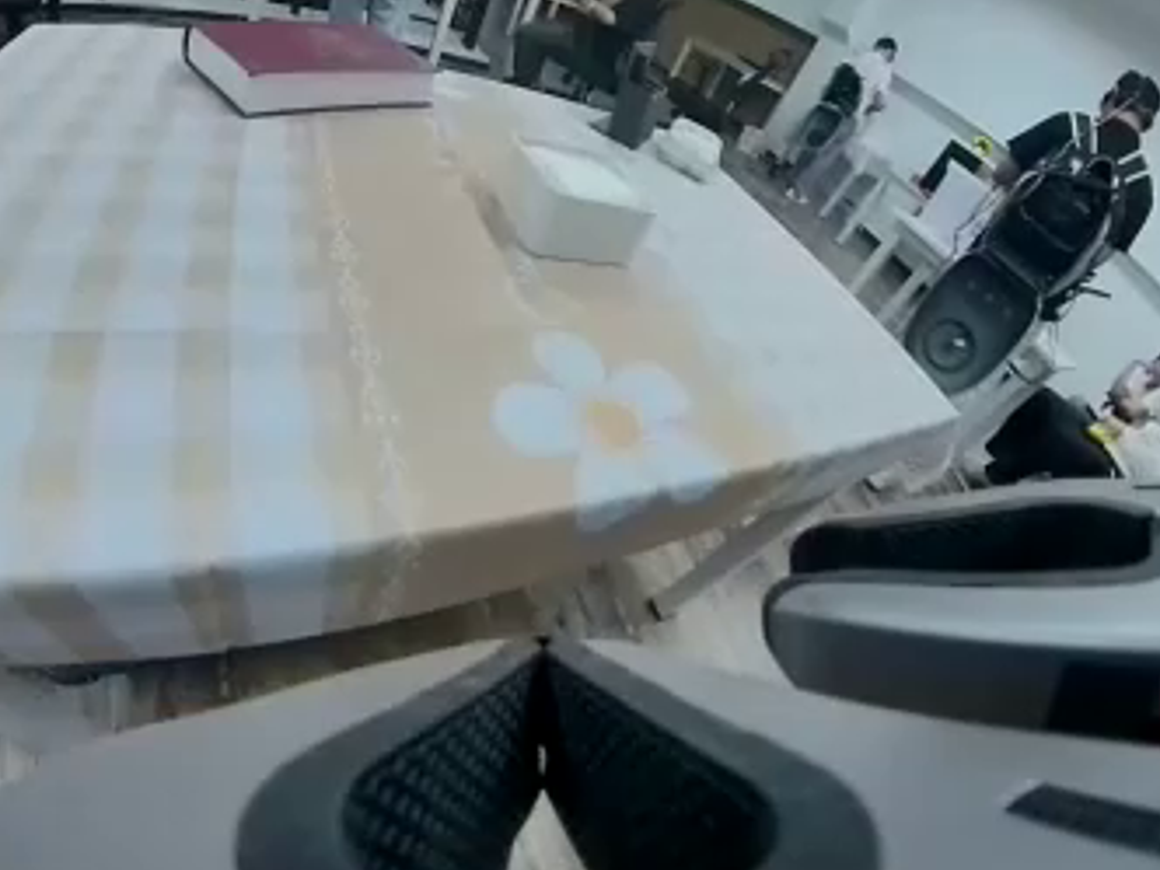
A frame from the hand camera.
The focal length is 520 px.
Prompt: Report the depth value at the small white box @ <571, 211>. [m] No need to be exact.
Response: The camera is 0.44 metres from the small white box @ <571, 211>.

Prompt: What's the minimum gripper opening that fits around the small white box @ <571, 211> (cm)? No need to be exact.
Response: The small white box @ <571, 211>: about 14 centimetres.

